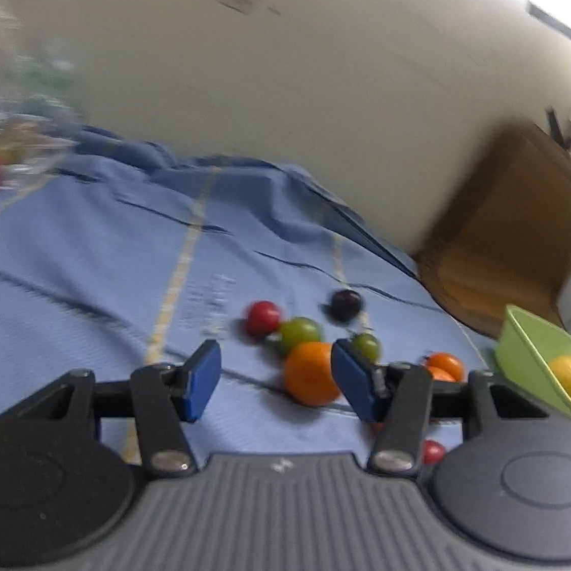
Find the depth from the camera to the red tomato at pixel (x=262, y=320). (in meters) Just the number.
0.238
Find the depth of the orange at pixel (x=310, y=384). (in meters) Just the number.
0.200
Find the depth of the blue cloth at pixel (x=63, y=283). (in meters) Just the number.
0.199
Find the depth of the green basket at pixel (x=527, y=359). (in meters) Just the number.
0.308
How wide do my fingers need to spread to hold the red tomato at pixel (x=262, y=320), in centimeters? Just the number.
2.2
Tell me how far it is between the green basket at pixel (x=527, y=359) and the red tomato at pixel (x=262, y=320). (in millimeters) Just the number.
271
